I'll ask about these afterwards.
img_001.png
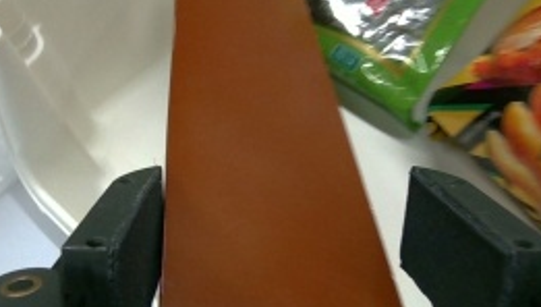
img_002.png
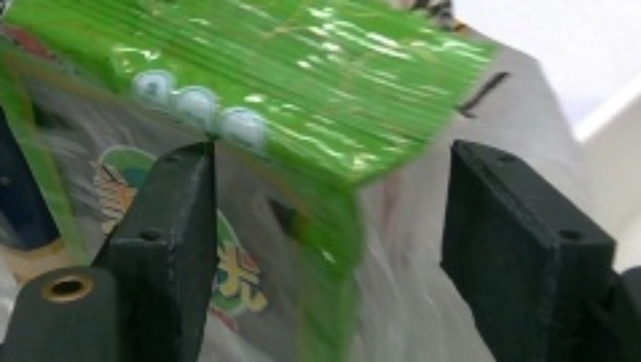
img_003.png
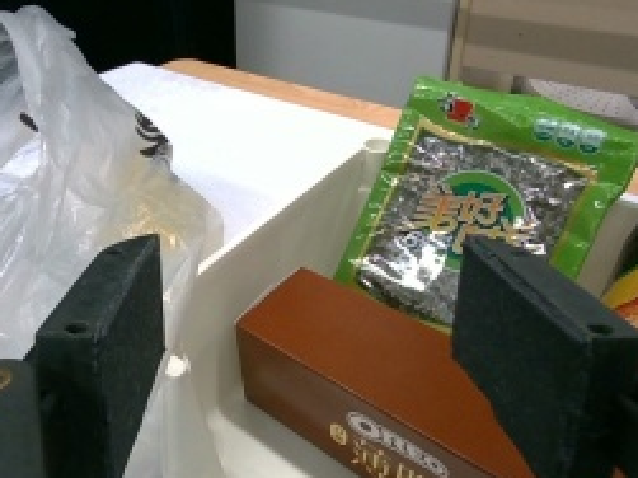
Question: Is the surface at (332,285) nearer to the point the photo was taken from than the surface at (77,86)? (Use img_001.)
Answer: Yes

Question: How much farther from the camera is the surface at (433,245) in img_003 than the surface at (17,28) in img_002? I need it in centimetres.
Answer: 15.6cm

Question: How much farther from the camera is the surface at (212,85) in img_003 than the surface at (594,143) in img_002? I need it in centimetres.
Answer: 44.6cm

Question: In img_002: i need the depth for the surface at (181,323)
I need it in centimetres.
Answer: About 7.4cm

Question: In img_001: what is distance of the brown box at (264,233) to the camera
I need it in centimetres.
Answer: About 8.7cm

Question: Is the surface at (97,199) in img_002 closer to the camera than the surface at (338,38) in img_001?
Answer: Yes

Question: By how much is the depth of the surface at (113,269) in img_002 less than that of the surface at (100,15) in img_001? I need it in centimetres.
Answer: 11.1cm

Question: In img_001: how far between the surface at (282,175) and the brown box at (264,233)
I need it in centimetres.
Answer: About 1.5cm

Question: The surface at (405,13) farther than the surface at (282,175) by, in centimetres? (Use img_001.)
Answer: About 9.2cm

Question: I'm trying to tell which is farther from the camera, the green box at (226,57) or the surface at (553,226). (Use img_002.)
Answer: The green box at (226,57)

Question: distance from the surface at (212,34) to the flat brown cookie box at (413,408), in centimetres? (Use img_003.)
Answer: About 156.9cm

